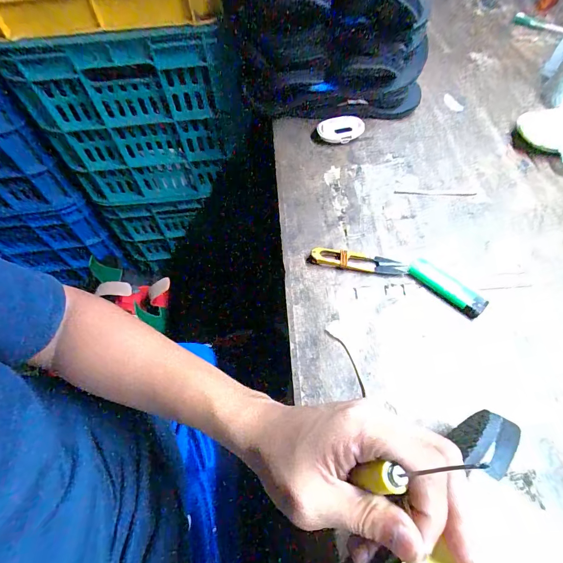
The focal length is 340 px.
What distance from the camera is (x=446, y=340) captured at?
0.333 m

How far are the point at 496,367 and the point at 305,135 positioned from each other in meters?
0.362

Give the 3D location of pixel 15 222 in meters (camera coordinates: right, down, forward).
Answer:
(-0.529, -0.117, 0.681)

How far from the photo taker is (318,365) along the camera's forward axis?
1.052ft

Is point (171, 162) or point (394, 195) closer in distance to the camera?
point (394, 195)

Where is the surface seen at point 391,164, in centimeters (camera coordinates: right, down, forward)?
(14.2, -15.2, 44.3)

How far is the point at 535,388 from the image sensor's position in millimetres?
307

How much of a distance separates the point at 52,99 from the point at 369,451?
2.025 ft

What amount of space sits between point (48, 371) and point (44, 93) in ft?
1.377

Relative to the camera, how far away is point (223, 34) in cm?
43.6

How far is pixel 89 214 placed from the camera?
2.340 feet

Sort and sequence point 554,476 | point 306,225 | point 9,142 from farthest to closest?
1. point 9,142
2. point 306,225
3. point 554,476

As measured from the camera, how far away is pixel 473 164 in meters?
0.439

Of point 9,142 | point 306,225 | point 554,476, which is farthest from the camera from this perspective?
point 9,142

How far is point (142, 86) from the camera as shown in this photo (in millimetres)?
509

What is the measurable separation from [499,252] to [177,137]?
525mm

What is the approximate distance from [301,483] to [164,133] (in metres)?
0.582

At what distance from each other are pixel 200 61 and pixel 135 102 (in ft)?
0.432

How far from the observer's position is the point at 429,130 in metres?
0.469

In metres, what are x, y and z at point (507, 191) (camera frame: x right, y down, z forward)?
(0.276, -0.110, 0.418)

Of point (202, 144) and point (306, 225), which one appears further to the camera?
point (202, 144)

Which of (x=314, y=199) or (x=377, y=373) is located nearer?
(x=377, y=373)

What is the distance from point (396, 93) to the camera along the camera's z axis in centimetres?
44.7
